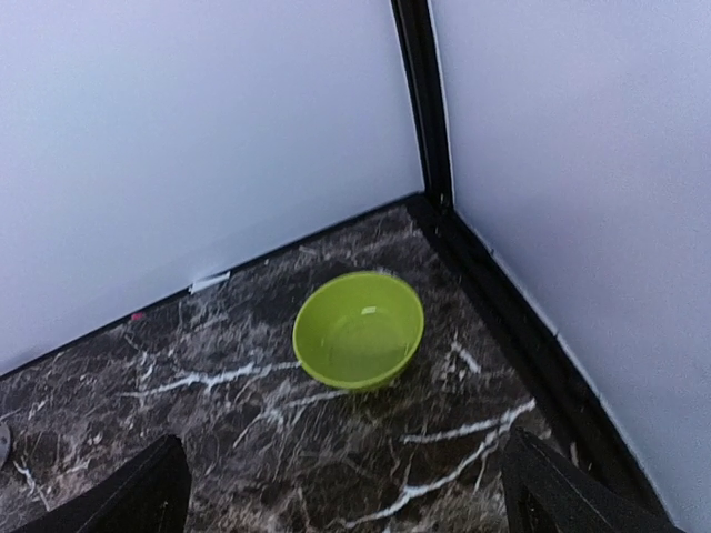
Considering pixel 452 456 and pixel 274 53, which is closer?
pixel 452 456

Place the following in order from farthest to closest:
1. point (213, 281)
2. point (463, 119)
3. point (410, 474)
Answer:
point (213, 281) > point (463, 119) > point (410, 474)

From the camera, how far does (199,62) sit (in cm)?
33.1

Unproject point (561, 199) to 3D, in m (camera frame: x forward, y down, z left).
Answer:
(0.275, -0.056, -0.178)

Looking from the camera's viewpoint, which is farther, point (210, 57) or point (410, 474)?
point (210, 57)

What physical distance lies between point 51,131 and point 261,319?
0.326 m

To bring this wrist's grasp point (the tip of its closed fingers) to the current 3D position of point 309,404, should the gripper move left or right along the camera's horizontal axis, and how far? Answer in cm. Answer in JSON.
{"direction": "left", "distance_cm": 3.3}

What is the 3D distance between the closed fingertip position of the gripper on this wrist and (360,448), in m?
0.224

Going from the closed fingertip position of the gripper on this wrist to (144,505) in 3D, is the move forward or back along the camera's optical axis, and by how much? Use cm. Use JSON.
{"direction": "back", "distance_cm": 2.2}

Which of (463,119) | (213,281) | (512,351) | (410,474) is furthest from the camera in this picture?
(213,281)

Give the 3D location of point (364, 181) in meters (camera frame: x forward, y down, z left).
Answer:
(0.490, -0.112, -0.026)

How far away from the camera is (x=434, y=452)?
27.6cm

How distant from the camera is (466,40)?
307mm

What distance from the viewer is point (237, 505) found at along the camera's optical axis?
279 mm

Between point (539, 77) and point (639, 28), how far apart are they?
107 millimetres

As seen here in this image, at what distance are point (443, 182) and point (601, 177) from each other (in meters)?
0.286

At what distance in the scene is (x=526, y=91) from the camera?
0.856 feet

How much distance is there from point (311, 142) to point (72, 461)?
1.602 feet

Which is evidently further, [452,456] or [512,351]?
[512,351]

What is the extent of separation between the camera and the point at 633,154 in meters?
0.178

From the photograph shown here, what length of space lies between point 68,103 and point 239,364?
0.340 metres

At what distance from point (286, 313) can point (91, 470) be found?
0.302 metres

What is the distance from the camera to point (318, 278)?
1.429 feet

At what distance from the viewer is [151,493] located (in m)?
0.074

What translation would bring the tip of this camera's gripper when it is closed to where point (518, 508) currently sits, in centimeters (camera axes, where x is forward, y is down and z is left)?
(-1.0, 1.5, -4.8)

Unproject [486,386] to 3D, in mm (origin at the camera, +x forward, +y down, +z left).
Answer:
(301, 102, -121)

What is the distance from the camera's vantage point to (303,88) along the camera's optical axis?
38.5cm
